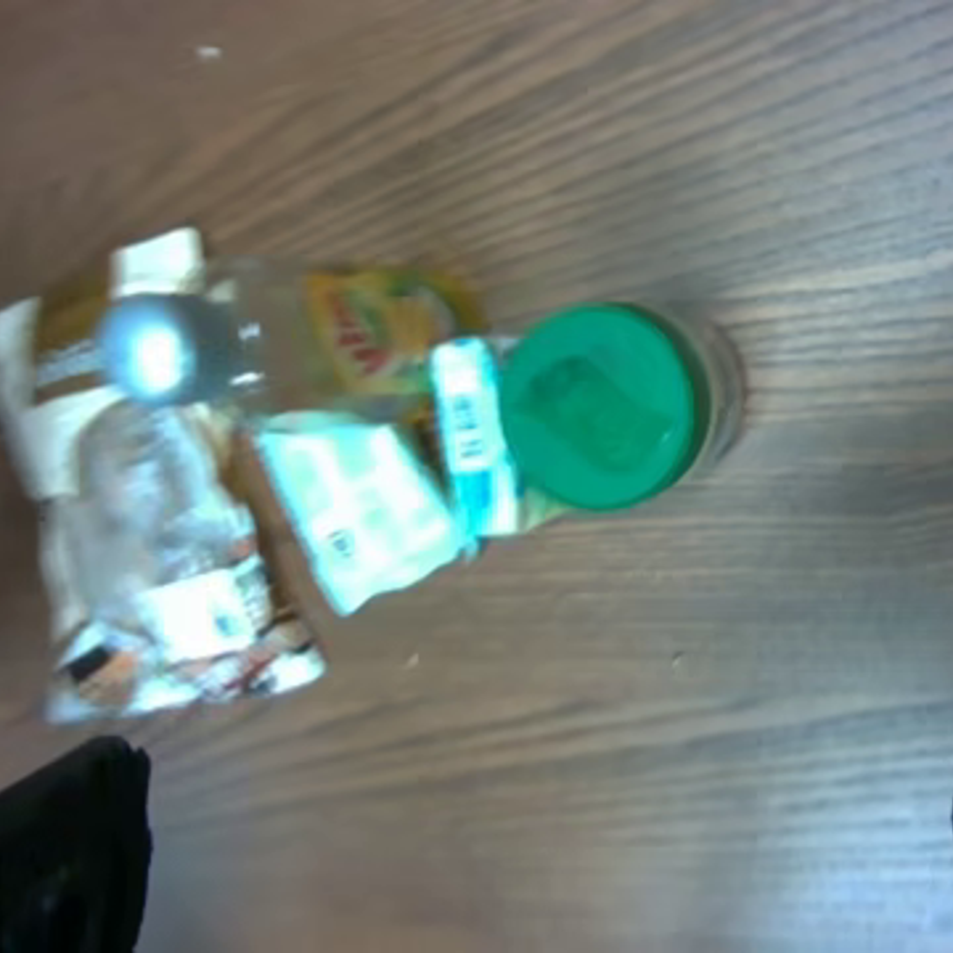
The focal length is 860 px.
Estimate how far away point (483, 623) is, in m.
0.393
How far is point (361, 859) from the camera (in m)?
0.440
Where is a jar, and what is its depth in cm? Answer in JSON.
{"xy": [620, 379], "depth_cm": 26.5}
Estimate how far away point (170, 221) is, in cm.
42.4
